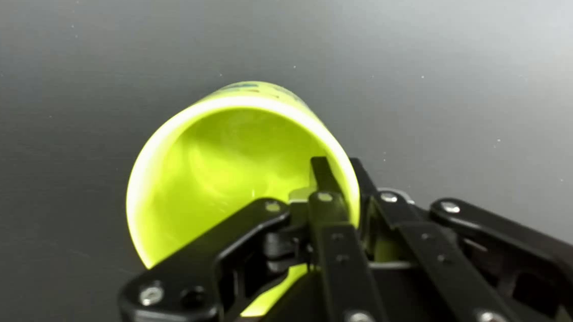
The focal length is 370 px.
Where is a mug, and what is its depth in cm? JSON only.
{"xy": [229, 159], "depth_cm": 21.6}
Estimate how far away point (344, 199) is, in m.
0.140
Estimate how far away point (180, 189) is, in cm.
18.3
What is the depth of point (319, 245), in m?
0.095
